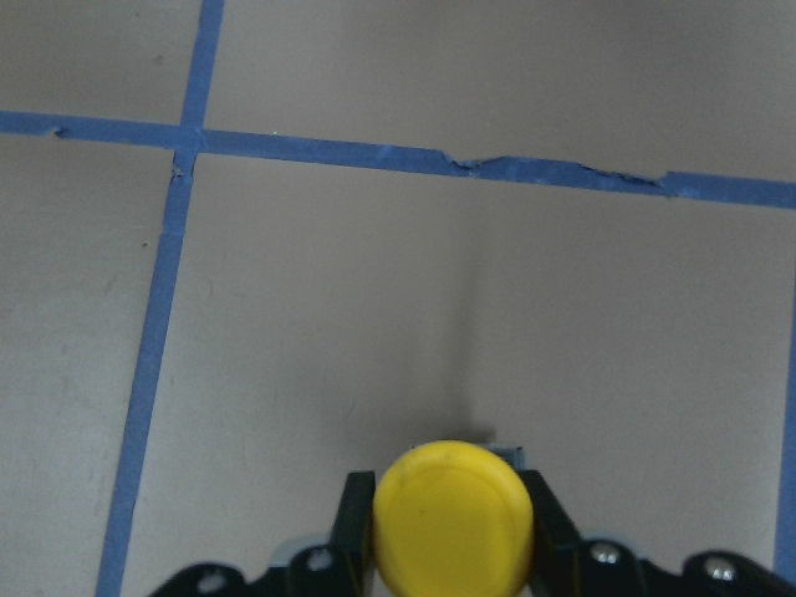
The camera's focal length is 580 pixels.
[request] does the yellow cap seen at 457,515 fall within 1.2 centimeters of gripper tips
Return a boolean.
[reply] False
